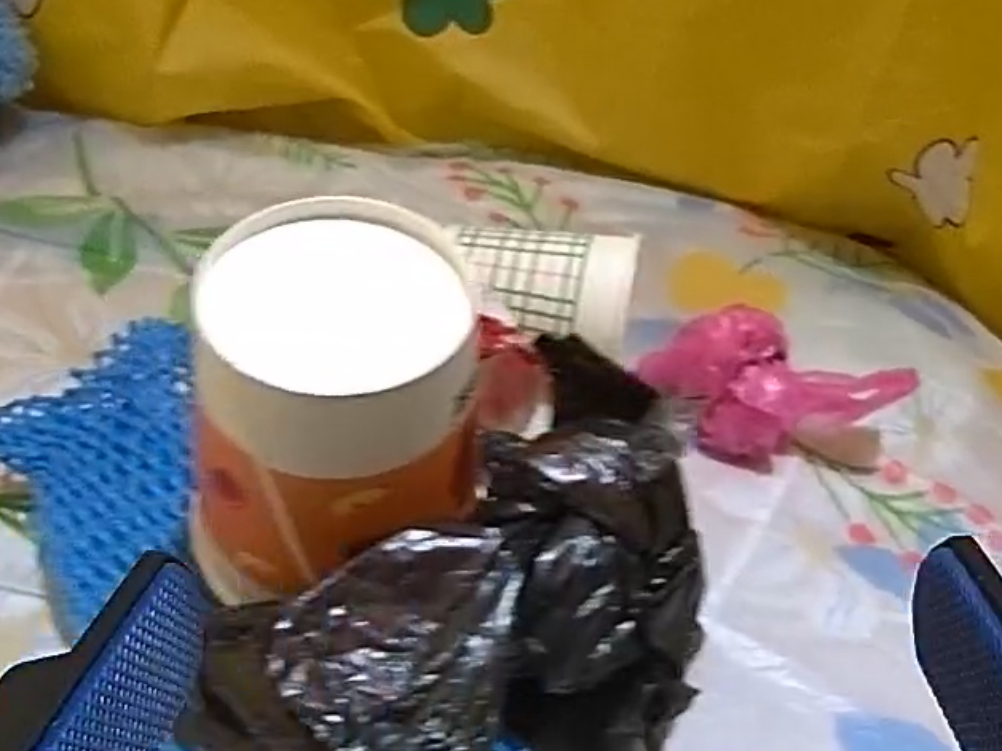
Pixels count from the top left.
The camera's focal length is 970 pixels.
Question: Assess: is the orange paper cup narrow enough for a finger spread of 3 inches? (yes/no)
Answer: Yes

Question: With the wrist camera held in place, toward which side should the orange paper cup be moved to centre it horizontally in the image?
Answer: Right

